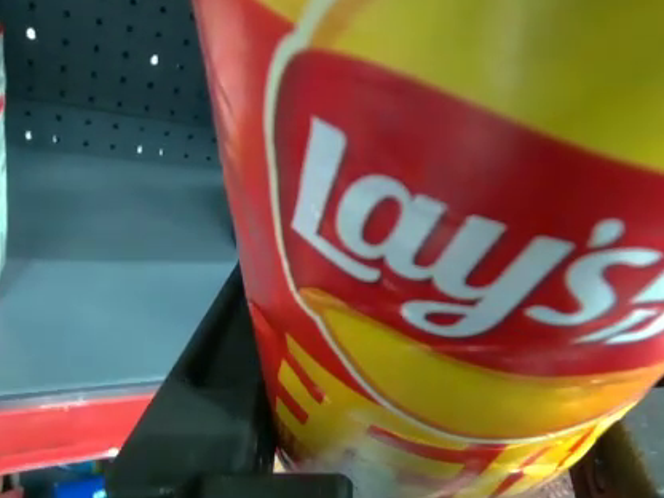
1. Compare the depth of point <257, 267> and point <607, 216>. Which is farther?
point <257, 267>
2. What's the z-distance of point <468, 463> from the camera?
approx. 7.1 cm
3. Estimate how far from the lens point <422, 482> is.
approx. 7.6 cm
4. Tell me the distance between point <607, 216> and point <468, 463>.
approx. 4.4 cm
